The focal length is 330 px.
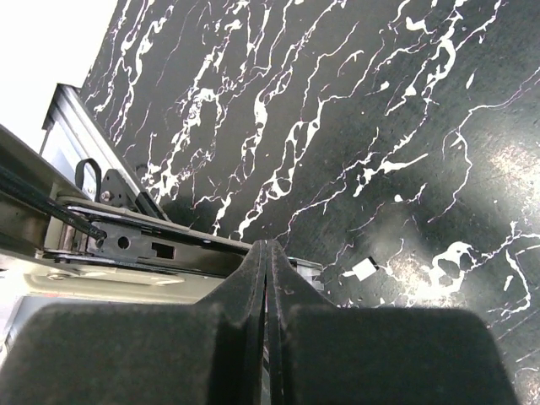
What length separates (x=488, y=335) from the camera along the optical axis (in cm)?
3.2

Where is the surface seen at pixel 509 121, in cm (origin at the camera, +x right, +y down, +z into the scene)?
(15.9, -5.6, 21.8)

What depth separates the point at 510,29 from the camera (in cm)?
21.8

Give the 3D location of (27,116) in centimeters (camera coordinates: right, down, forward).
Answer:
(-41.7, -15.4, 56.2)

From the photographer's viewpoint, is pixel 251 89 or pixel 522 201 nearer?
pixel 522 201

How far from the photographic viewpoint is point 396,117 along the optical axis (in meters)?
0.258

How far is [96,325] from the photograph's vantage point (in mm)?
33

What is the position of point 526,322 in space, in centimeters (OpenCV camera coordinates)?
(16.8, 7.6, 21.4)

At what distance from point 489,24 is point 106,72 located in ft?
1.570

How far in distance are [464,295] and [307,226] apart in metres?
0.134

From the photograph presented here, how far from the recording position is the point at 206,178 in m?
0.374

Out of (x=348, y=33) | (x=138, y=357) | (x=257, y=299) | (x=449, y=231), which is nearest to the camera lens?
(x=138, y=357)

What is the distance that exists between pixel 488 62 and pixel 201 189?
11.32 inches

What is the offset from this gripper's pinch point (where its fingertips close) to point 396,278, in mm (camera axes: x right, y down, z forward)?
(101, 38, 111)

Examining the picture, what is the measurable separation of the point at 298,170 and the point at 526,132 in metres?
0.171

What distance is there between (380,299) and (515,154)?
0.140 m

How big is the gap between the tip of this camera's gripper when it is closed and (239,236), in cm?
20.2

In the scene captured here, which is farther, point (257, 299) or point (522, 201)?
point (522, 201)

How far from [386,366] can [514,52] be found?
266 mm

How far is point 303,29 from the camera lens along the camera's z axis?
30.4cm

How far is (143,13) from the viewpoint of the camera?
1.431ft

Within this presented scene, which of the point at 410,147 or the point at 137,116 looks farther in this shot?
the point at 137,116

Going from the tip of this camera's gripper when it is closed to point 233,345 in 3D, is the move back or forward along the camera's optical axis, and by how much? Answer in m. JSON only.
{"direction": "back", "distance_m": 0.105}

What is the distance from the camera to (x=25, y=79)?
518mm

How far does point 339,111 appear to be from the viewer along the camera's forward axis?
0.935 feet

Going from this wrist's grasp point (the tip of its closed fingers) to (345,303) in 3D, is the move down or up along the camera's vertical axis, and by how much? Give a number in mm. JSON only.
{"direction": "down", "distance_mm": 64}

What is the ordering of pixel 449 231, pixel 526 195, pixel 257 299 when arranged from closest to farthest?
pixel 257 299 < pixel 526 195 < pixel 449 231
